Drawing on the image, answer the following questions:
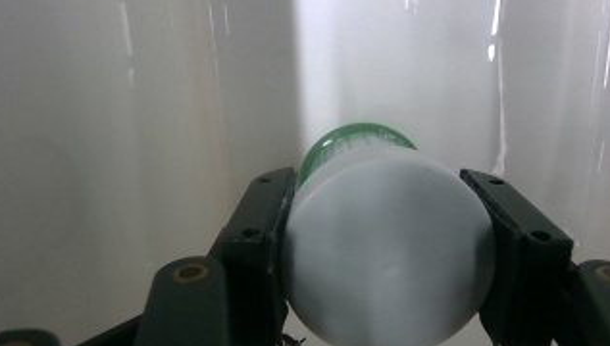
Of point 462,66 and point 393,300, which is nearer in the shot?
point 393,300

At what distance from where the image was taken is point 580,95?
0.522 ft

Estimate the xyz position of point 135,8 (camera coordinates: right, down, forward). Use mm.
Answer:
(-62, -60, 159)

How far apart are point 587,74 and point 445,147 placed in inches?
2.42

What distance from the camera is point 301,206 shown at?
7.9 cm

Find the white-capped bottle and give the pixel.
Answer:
(387, 266)

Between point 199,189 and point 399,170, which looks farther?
point 199,189

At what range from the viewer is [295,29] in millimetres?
159

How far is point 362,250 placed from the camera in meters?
0.077

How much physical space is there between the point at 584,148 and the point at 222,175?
150mm

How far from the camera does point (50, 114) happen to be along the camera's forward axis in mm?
171

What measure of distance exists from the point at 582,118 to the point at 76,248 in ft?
0.721

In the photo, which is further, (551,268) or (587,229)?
(587,229)

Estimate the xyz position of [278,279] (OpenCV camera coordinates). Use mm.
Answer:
(-5, 20, 80)

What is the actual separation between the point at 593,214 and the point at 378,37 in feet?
0.394

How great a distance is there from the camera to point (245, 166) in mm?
174

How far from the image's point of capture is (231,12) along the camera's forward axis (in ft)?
0.519

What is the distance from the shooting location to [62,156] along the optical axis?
0.578 feet
